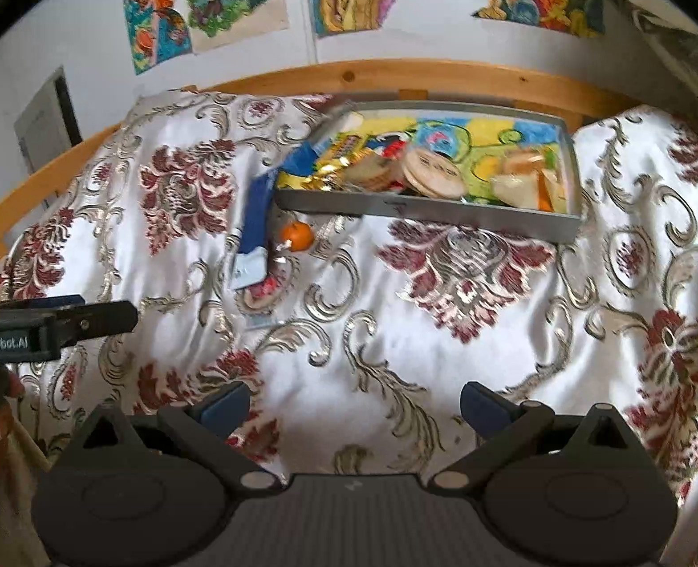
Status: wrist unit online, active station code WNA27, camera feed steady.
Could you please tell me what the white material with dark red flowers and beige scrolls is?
A patterned fabric covering

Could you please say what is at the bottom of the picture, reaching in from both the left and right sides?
It is a black robot gripper with two jaws.

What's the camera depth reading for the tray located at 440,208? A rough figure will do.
Approximately 31 centimeters

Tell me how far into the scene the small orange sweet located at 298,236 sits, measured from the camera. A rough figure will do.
Approximately 37 centimeters

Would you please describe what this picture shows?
A black two-jawed gripper faces a surface draped in floral fabric, with a grey-rimmed tray of packaged items and a few loose objects on it, and colourful pictures on the wall behind.

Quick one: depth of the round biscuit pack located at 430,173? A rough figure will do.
Approximately 31 centimeters

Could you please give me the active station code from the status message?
WNA27

